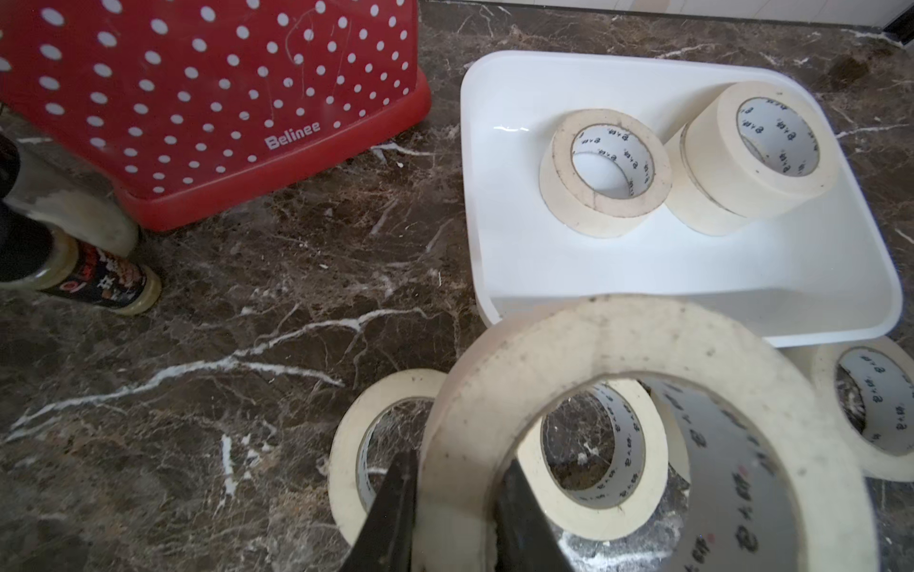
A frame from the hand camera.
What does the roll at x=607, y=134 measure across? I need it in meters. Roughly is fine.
0.11 meters
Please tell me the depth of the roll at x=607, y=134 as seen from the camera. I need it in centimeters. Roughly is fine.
32 centimeters
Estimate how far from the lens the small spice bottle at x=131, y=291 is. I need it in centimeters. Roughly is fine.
24 centimeters
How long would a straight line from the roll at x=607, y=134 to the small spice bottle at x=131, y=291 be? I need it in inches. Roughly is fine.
17 inches
